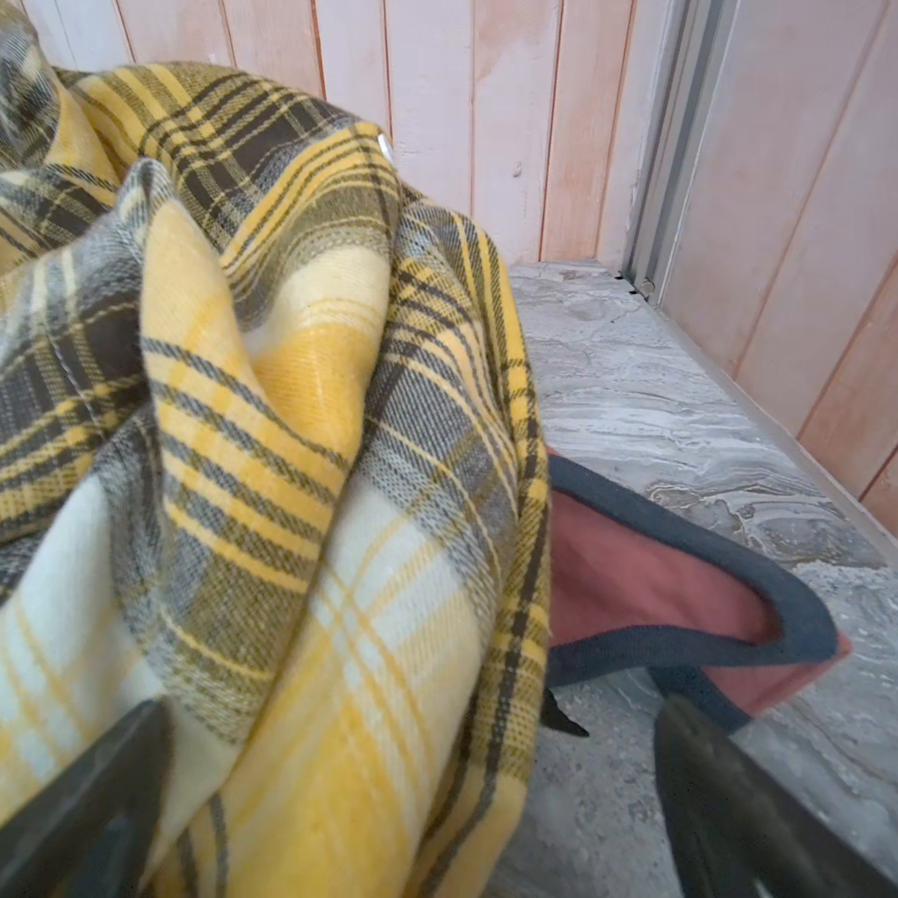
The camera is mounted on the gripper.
In the direction the fingers point, how far is the yellow plaid garment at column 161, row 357 ahead of the jaws? I need it in cm.
Answer: 3.8 centimetres
Is the yellow plaid garment to the gripper's left or to its right?
Answer: left
How far above or below the gripper's pointing line is the yellow plaid garment in the wrist camera image? I need it in cm.
Answer: 5.5 centimetres up
